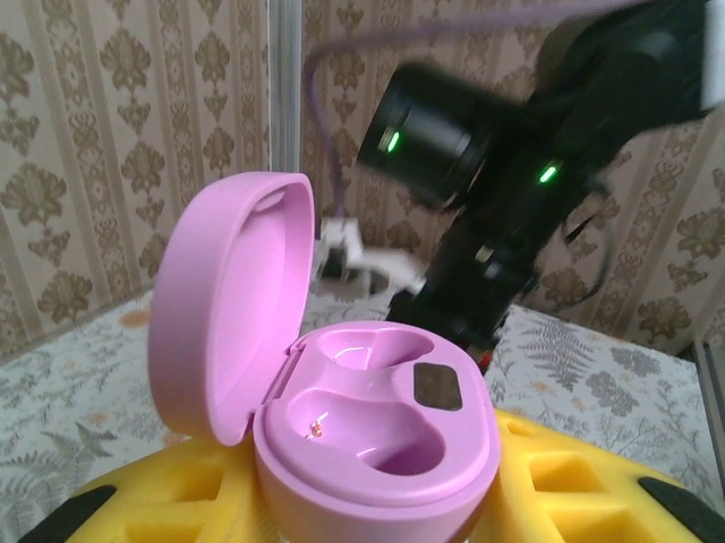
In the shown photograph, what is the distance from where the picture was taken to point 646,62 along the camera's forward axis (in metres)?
0.185

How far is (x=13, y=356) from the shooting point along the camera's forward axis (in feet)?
1.619

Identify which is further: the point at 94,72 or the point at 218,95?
the point at 218,95

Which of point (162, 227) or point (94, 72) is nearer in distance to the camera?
point (94, 72)

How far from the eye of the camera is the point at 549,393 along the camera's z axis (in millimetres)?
513

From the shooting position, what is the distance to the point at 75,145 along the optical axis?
0.517m

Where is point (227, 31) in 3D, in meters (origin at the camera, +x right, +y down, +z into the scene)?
(-0.209, -0.362, 0.657)

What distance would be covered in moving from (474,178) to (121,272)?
55.2cm

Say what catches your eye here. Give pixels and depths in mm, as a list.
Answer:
- open case (380, 434): 73 mm

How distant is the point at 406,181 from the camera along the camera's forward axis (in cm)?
25.1

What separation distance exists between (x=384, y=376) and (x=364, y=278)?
0.211 metres

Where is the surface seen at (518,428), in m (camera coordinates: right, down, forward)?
(0.027, 0.028, 0.077)

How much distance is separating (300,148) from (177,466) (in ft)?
2.683

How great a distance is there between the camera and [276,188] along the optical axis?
7.1 cm

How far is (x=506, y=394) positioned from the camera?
1.665 ft

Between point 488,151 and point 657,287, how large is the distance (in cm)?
52.8

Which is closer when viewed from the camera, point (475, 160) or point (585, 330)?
point (475, 160)

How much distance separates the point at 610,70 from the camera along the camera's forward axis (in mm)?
189
